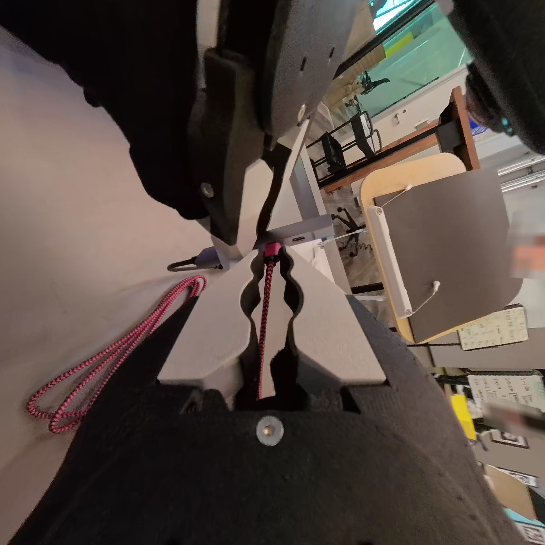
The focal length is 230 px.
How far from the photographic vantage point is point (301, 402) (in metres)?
0.280

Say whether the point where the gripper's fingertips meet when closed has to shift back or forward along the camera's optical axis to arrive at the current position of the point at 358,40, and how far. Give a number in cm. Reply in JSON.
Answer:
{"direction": "forward", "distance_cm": 252.1}

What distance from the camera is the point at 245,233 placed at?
120 mm

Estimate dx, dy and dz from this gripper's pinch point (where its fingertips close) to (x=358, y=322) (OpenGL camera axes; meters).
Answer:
(0.030, -0.033, 0.071)

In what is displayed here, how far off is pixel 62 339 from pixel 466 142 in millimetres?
1798

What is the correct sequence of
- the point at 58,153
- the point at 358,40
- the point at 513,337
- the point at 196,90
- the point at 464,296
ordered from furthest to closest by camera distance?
the point at 358,40, the point at 513,337, the point at 464,296, the point at 58,153, the point at 196,90

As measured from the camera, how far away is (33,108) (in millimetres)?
196

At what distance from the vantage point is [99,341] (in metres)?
0.196

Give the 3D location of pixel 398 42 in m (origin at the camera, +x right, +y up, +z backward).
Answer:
(2.035, 3.711, -3.688)

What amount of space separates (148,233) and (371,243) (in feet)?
1.217

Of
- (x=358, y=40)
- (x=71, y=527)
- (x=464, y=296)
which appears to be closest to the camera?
(x=71, y=527)

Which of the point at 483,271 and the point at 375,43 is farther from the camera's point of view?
the point at 375,43

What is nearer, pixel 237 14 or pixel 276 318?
pixel 237 14

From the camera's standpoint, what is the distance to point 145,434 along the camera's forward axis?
49 millimetres

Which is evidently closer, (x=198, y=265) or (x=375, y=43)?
(x=198, y=265)

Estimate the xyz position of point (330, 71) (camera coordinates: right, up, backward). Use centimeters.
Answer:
(2.5, 8.7, -10.0)

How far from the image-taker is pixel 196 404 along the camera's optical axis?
6.1 centimetres

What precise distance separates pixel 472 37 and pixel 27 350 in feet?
0.879

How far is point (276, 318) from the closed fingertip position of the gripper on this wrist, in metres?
0.260

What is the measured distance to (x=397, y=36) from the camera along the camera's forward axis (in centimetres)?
370.6

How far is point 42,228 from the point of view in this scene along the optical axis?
0.184 metres

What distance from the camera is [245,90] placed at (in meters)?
0.061

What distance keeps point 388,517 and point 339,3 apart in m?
0.132

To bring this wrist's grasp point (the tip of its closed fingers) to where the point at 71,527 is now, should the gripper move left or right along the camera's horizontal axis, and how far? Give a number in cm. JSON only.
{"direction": "left", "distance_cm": 3.3}

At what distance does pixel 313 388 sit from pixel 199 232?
0.276m

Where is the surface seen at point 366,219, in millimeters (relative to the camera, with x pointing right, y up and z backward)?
(174, 99, -426)

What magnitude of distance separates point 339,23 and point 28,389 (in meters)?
0.268
